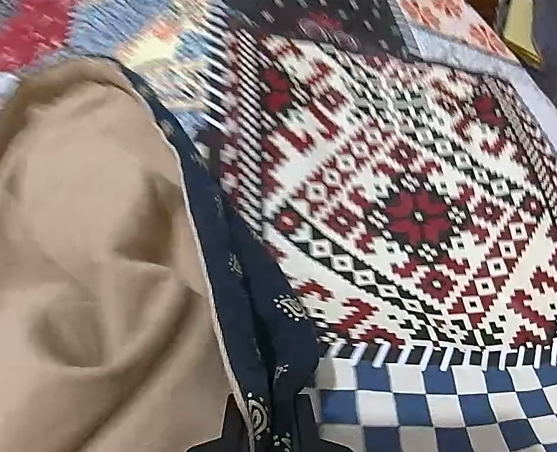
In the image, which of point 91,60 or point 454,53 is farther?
point 454,53

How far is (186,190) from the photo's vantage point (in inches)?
6.11

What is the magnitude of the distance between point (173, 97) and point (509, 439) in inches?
9.16

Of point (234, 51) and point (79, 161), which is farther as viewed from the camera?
point (234, 51)

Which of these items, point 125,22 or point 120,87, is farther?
point 125,22

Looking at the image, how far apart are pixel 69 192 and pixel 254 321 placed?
107 millimetres

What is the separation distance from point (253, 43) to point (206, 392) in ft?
0.734

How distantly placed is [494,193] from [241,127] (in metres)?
0.151

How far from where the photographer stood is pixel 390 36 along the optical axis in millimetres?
312

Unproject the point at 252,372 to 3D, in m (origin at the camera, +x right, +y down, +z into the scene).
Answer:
(-0.007, 0.040, 0.116)

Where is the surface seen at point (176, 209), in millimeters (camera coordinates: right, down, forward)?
(-38, -7, 163)

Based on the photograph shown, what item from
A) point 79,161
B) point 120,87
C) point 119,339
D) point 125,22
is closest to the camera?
point 119,339

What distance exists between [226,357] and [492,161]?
0.217 metres

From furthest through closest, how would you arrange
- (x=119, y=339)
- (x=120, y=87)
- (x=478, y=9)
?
(x=478, y=9), (x=120, y=87), (x=119, y=339)

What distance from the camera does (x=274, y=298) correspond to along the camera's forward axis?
0.147 metres

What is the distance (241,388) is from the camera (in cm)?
11.0

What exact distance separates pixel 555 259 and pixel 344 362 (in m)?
0.143

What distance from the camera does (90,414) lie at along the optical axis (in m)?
0.105

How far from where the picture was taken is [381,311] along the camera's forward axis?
7.61 inches

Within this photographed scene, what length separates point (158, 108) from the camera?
208 mm

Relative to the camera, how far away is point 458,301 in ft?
0.656

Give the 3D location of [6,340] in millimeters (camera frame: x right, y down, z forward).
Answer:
(-86, 33, 117)

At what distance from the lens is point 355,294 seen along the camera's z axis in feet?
0.665
